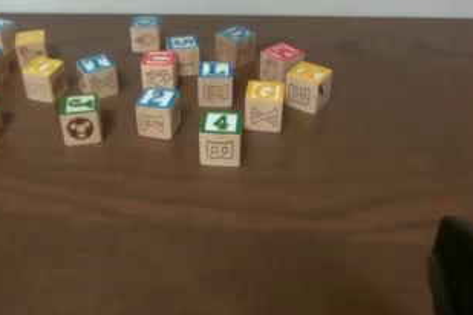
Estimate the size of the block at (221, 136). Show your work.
Actual size: about 4.0 cm
Edges: (221, 112), (221, 165)
Size in the image = 165 - 112 = 53 px
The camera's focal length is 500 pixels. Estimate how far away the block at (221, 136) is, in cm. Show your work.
Distance = focal length * actual size / size in the image = 500 * 4.0 / 53 = 37.7 cm
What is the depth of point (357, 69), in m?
0.492
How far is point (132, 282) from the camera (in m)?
0.291
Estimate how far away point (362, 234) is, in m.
0.313
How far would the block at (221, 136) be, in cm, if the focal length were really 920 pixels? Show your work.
Distance = focal length * actual size / size in the image = 920 * 4.0 / 53 = 69.4 cm
